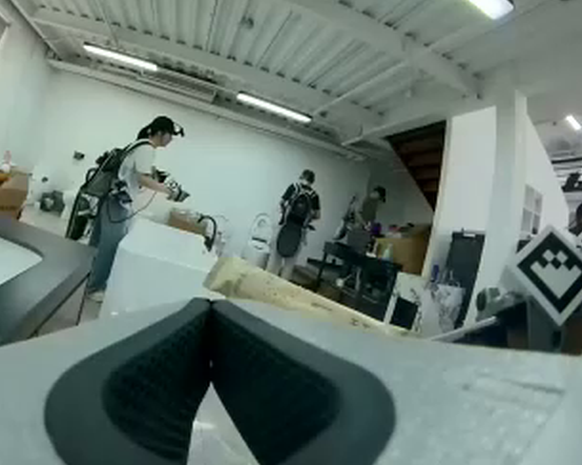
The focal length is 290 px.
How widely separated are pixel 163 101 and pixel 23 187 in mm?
2804

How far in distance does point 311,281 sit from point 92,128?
181.28 inches

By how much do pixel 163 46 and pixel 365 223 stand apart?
14.149ft

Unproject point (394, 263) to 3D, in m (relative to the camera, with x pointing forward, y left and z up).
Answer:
(3.751, -1.281, -0.411)

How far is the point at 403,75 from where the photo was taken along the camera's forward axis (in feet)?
10.59

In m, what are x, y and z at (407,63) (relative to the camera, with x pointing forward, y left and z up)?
(2.634, -1.272, 1.621)

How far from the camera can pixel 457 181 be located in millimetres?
3521

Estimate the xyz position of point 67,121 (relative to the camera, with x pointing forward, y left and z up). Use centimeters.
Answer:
(366.5, 375.2, 177.5)

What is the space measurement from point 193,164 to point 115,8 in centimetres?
285.3

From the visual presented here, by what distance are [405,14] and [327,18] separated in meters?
0.75

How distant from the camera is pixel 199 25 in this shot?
8.982 feet

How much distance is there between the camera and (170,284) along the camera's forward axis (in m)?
1.75

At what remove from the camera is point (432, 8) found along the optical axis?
201.6cm

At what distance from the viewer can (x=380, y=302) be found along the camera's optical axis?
13.080ft

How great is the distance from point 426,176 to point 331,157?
1.77 meters

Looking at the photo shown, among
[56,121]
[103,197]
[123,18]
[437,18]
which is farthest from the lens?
[56,121]

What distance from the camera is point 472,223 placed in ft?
10.99

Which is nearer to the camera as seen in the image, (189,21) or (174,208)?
(189,21)

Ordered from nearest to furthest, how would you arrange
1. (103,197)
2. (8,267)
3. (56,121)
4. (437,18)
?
(8,267) → (103,197) → (437,18) → (56,121)

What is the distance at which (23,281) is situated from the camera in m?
0.43

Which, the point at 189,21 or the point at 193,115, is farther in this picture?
the point at 193,115

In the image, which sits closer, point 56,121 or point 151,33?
point 151,33

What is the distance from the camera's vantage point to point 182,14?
2.52 meters
